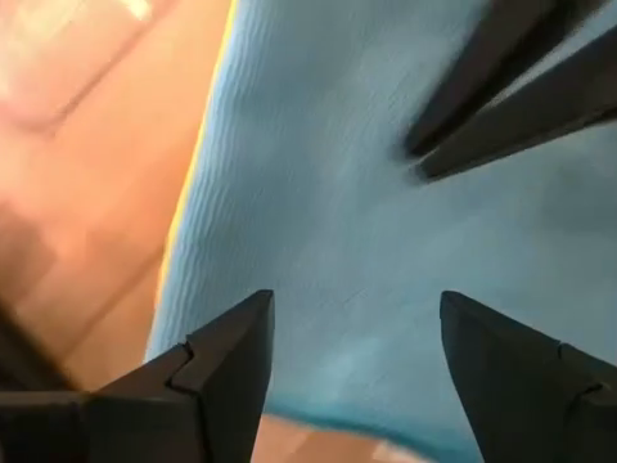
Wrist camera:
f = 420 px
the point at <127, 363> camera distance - 0.182 meters
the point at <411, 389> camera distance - 0.163 meters
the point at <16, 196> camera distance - 0.192 meters
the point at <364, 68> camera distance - 0.173 meters
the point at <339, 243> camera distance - 0.171 meters
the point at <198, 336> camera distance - 0.078 meters
